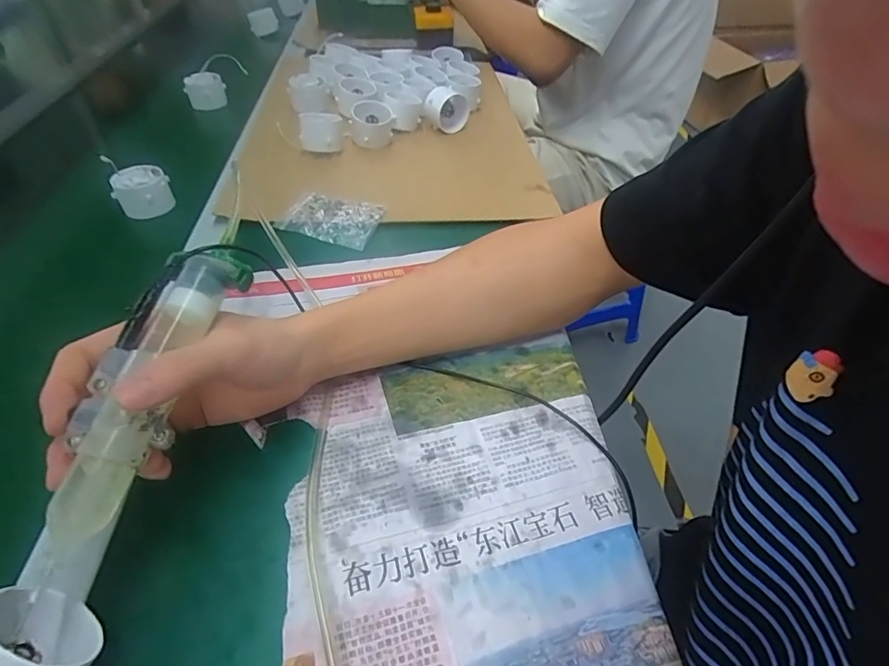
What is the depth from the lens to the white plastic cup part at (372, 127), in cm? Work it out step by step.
Edge pixels: (372, 100), (372, 149)
Real size across the line of sight ≈ 6.2 cm
Size in the image = 149 − 100 = 49 px
Focal length ≈ 500 px
Depth = focal length × real size ÷ size in the image = 500 × 6.2 ÷ 49 = 63.3 cm
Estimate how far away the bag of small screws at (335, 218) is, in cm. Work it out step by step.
Edge pixels: (274, 225), (384, 209)
Real size across the line of sight ≈ 11.3 cm
Size in the image = √((384 − 274)² + (225 − 209)²) = 111 px
Depth = focal length × real size ÷ size in the image = 500 × 11.3 ÷ 111 = 50.9 cm
